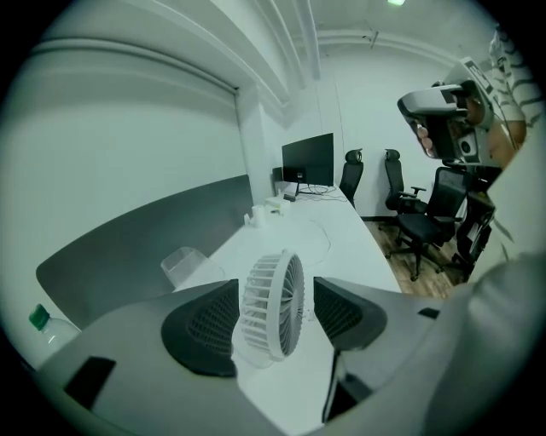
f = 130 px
**If I'm looking through this camera, how far away is the monitor seen at (309, 160)? Report lengths in inches. Return JSON.**
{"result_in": 37.3}

**Depth to the white table seen at (333, 234), please. Report lengths in inches. Return JSON.**
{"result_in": 19.3}

**What's the z-distance of the spot at pixel (279, 237) from the camera? Report lengths in inches. Return JSON.**
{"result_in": 20.5}

**Give the depth of the spot at pixel (234, 241) relative to the camera. Report lengths in inches. Return JSON.**
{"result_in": 20.6}

**Check whether the distance from the camera to the spot at pixel (176, 285) is below 5.9 inches. Return JSON.**
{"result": false}

